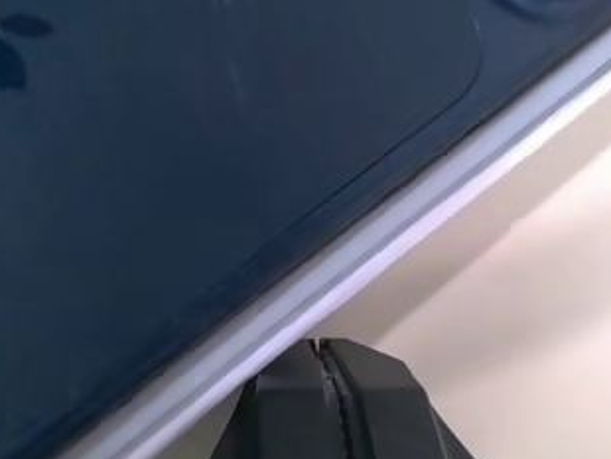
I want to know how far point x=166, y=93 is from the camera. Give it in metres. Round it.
~0.08 metres
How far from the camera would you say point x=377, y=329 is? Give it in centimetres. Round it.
~10 centimetres
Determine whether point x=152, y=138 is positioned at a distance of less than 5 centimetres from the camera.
no
